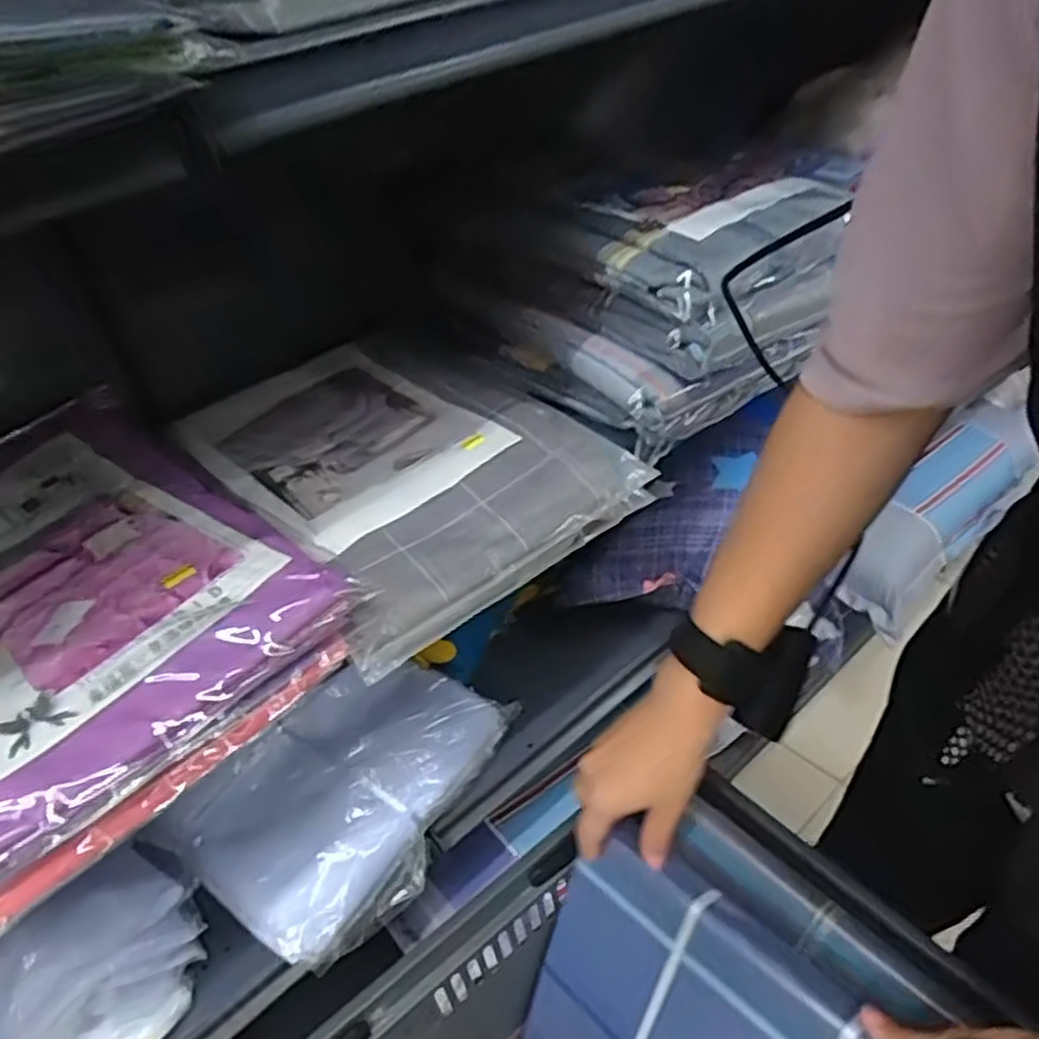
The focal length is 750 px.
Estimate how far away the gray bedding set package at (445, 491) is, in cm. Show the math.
Edge pixels: (353, 665), (654, 468)
Real size ≈ 32.0 cm
Apparent size = √((654 - 353)² + (665 - 468)²) = 360 px
Depth = focal length · real size / apparent size = 750 · 32.0 / 360 = 66.7 cm
